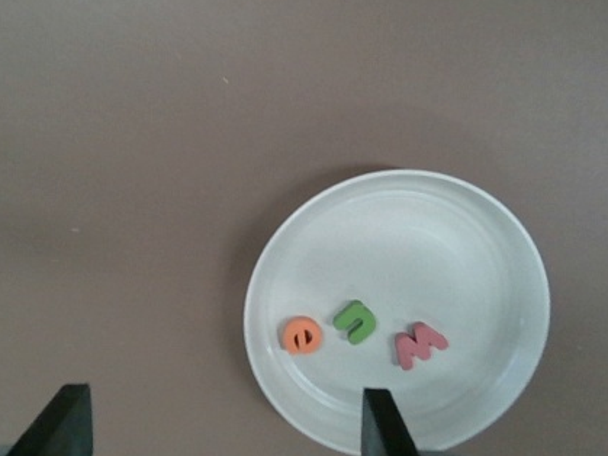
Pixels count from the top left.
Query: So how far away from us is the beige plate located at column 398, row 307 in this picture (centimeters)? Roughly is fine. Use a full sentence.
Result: Measured from the camera, the beige plate located at column 398, row 307 is 39 centimeters away.
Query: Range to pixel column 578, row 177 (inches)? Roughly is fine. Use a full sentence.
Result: Measured from the camera, pixel column 578, row 177 is 15 inches away.
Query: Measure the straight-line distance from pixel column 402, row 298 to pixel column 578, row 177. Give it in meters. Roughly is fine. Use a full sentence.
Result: distance from pixel column 402, row 298 to pixel column 578, row 177 is roughly 0.14 meters
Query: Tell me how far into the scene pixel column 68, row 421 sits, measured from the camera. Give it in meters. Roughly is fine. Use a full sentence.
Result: From where the picture was taken, pixel column 68, row 421 is about 0.13 meters away.
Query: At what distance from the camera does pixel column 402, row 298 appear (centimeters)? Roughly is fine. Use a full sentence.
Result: The distance from the camera to pixel column 402, row 298 is 39 centimeters.
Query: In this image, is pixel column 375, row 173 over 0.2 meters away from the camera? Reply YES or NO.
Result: YES
